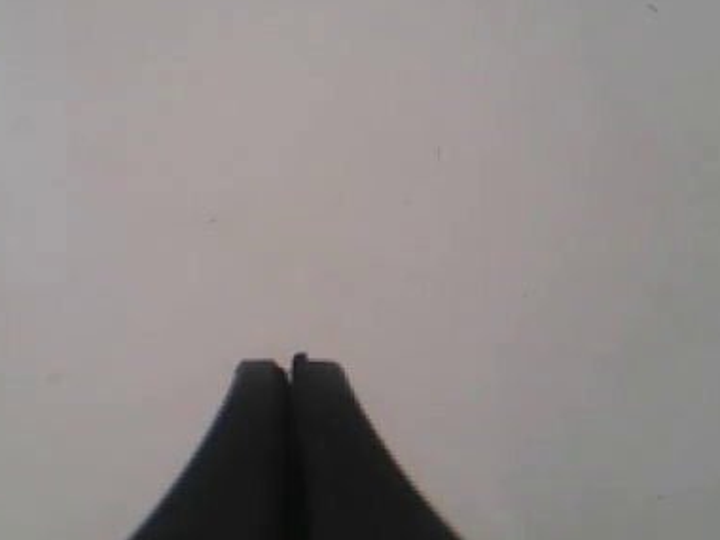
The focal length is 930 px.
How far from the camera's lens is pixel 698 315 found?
0.28 m

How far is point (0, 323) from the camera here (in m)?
0.29

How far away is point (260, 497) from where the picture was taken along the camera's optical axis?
86mm

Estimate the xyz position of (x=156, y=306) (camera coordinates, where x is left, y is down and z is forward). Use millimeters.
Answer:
(64, 12, 293)

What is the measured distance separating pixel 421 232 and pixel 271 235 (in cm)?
5.0

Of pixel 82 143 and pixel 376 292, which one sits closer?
pixel 376 292

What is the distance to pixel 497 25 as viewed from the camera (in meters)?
0.39

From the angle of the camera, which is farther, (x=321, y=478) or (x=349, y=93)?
(x=349, y=93)

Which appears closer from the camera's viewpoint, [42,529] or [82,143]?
[42,529]

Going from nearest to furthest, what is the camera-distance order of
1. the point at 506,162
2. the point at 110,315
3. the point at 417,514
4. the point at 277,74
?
1. the point at 417,514
2. the point at 110,315
3. the point at 506,162
4. the point at 277,74

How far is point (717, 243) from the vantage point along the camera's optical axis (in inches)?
11.74

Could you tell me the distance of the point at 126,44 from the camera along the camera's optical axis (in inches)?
15.66

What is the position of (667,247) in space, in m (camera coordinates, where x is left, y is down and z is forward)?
(-0.094, -0.008, 0.298)

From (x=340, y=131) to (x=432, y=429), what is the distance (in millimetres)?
133

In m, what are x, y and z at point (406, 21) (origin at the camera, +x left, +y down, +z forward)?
(-0.020, -0.106, 0.394)

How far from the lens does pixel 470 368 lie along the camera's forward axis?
0.27m

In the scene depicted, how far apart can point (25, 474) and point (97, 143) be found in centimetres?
14.4

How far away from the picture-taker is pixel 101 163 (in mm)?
343

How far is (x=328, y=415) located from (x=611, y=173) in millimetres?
240

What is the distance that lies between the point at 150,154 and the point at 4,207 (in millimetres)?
56

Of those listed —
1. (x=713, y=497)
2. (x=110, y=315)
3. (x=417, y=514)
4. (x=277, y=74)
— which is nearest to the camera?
(x=417, y=514)

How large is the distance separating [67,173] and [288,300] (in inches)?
4.33

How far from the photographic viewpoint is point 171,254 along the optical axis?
30.8cm
